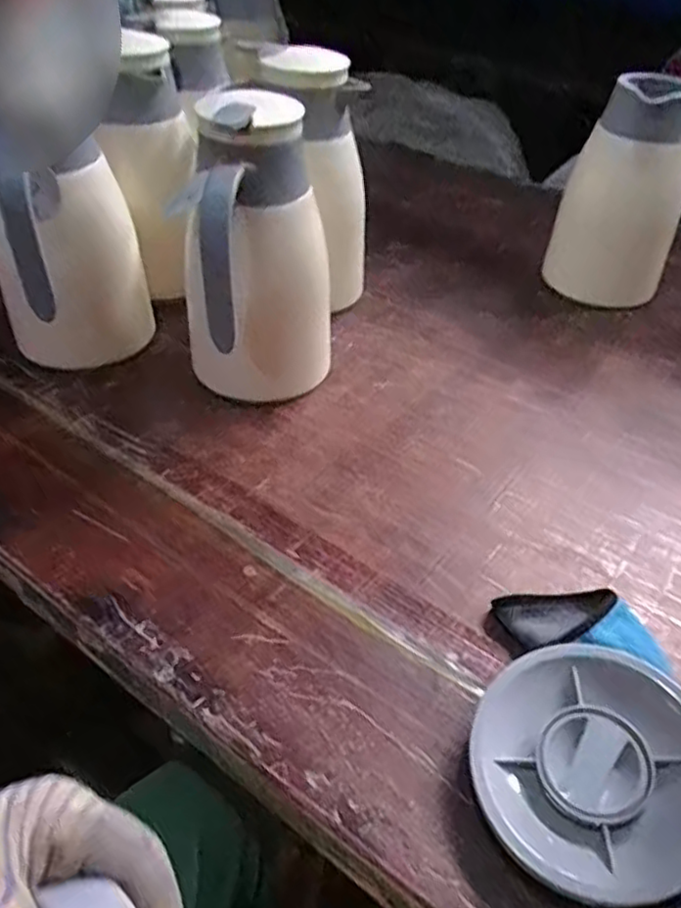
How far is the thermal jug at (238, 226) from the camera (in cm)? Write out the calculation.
Edges: (224, 89), (275, 401)
Actual size: about 28.0 cm
Size in the image = sqrt((275 - 224)^2 + (401 - 89)^2) = 316 px
Focal length: about 700 px
Depth = focal length * actual size / size in the image = 700 * 28.0 / 316 = 62.0 cm
